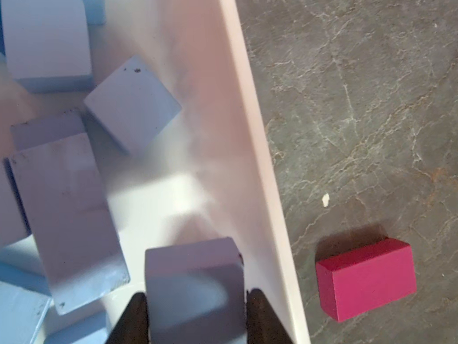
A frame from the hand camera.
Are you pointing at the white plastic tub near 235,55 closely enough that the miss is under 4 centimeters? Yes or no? No.
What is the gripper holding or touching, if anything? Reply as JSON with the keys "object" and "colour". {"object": "block", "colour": "grey-blue"}
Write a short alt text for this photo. A gripper with a block at a white container of bluish blocks, with a pinkish-red block lying outside.
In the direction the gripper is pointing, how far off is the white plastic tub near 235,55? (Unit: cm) Around 4.1 centimeters forward.
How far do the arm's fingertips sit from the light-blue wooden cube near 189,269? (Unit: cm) 1.6 centimeters from the fingertips.
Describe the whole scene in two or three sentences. A white container holding several blue and grey-blue blocks sits on a grey, stone-patterned surface with pale veins. A dark gripper reaches in from the bottom edge of the photo, with a block between its fingers. A single pinkish-red block lies on the surface outside the container.
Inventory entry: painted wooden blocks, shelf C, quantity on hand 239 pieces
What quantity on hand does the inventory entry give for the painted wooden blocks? 239 pieces
